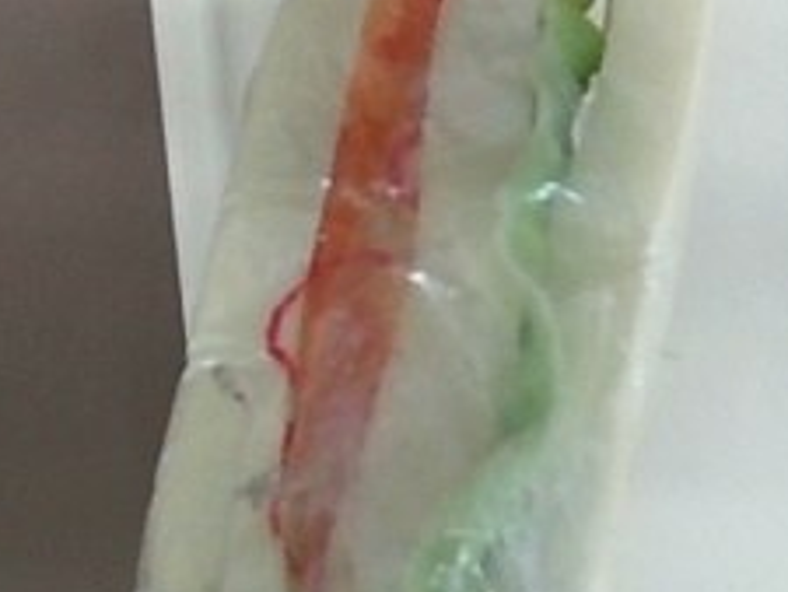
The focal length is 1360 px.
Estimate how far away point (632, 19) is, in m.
0.149
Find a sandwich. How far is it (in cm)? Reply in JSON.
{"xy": [429, 306], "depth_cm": 12.5}
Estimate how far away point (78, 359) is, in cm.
33.3
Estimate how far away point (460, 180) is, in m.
0.133
